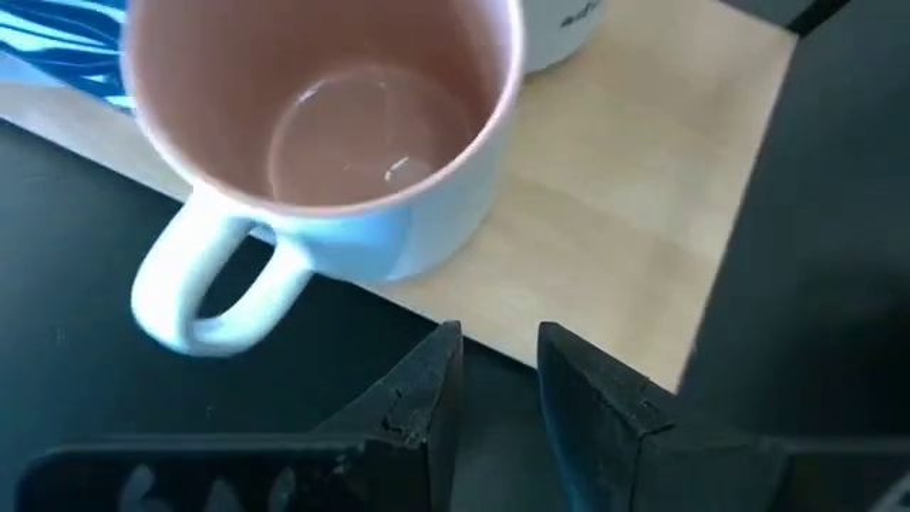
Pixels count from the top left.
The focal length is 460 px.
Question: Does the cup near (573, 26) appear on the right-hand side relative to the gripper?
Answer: yes

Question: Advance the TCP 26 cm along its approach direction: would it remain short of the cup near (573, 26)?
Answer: no

